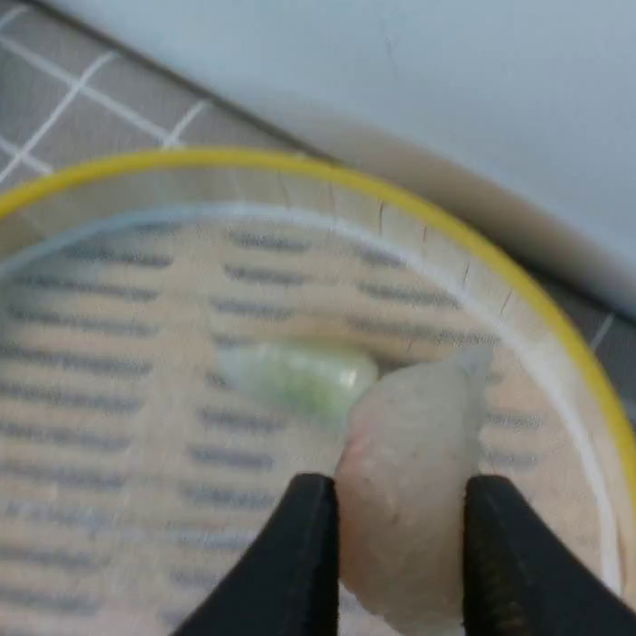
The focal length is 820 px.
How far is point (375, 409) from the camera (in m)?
0.119
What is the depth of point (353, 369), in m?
0.278
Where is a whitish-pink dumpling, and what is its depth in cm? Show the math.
Location: (409, 462)
Opposite edges: (335, 479), (463, 493)
Size in pixels = sqrt((463 - 335)^2 + (493 - 479)^2) = 129 px
Physical size: about 1.8 cm
Depth = focal length * physical size / size in pixels = 820 * 1.8 / 129 = 11.4 cm
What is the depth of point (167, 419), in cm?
28.0
